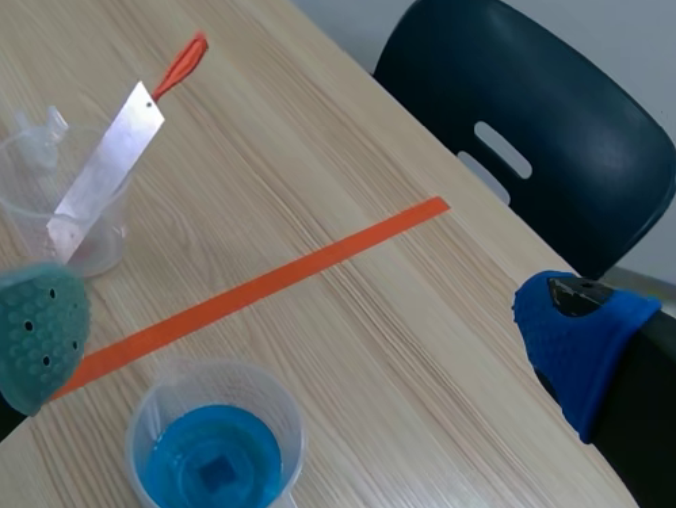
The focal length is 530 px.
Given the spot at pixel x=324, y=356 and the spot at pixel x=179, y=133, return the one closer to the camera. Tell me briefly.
Going with the spot at pixel x=324, y=356.

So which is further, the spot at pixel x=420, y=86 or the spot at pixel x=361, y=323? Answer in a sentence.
That would be the spot at pixel x=420, y=86.

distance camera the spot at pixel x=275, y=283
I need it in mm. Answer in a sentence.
It's about 458 mm away.

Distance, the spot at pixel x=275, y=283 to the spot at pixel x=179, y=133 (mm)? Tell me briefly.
Roughly 202 mm in a straight line.

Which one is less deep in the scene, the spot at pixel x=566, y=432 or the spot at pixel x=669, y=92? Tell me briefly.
The spot at pixel x=566, y=432, by the look of it.

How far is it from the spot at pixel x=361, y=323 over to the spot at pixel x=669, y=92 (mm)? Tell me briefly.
Roughly 1034 mm.

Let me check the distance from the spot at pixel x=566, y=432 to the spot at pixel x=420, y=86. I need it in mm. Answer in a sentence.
My estimate is 527 mm.

